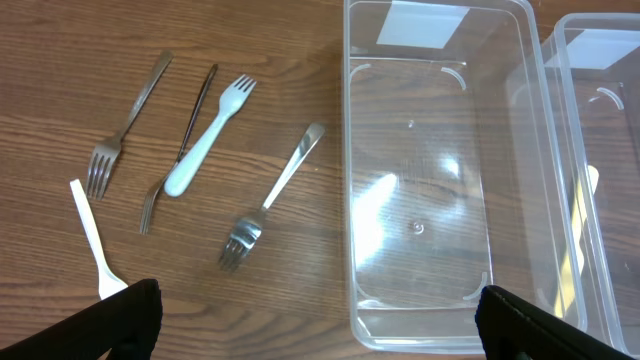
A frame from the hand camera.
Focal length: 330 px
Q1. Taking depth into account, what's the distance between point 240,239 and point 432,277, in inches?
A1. 8.1 inches

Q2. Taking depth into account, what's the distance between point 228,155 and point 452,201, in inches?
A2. 10.0 inches

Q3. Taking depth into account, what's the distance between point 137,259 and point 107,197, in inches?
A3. 2.9 inches

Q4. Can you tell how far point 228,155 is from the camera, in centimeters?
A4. 35.5 centimeters

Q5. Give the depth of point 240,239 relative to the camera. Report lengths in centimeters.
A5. 33.4 centimeters

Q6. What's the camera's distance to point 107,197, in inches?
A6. 13.2 inches

